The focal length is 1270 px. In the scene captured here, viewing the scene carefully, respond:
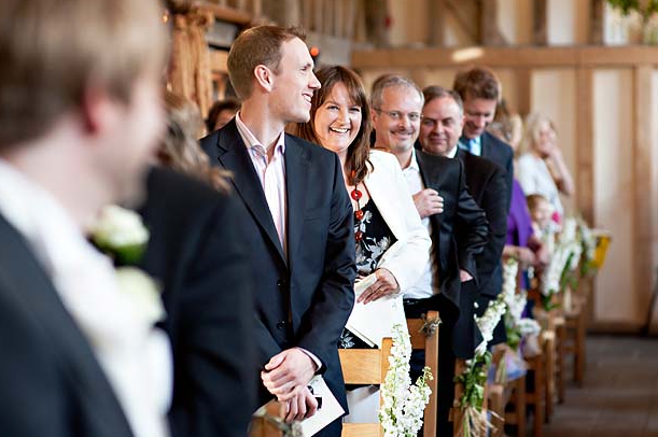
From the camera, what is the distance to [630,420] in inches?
309

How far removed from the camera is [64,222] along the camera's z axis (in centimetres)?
142

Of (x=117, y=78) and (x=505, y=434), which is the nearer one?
(x=117, y=78)

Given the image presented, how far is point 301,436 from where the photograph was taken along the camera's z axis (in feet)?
8.59

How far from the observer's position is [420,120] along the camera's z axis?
203 inches

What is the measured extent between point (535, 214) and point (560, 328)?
4.60 ft

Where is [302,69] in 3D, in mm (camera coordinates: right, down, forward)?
(-75, -415, 3542)

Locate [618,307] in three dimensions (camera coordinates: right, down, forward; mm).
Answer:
(2642, 810, 11585)

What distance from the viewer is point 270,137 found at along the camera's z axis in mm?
3500

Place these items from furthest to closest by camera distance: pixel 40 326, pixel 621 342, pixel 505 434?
pixel 621 342 > pixel 505 434 > pixel 40 326

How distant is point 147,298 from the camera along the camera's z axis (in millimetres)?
1566

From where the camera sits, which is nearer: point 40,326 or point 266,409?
point 40,326

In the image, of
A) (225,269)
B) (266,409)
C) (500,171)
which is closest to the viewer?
(225,269)

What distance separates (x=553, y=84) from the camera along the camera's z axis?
11.6 m

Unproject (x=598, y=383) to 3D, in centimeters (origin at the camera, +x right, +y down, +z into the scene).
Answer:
(195, 120, 922)

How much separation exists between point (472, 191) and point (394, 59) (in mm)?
6258

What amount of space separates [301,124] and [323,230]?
81cm

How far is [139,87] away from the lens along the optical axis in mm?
1420

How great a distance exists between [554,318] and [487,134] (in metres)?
2.06

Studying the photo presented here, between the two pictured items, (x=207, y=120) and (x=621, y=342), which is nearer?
(x=207, y=120)

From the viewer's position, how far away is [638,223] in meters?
11.4

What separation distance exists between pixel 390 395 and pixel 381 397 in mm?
34

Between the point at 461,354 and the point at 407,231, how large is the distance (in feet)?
2.99
